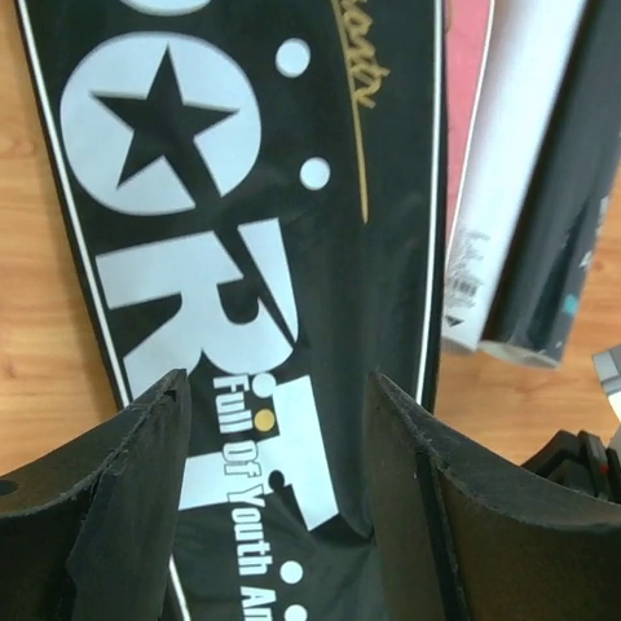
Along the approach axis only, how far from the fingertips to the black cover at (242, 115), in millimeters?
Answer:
168
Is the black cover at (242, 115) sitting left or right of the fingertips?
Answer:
left
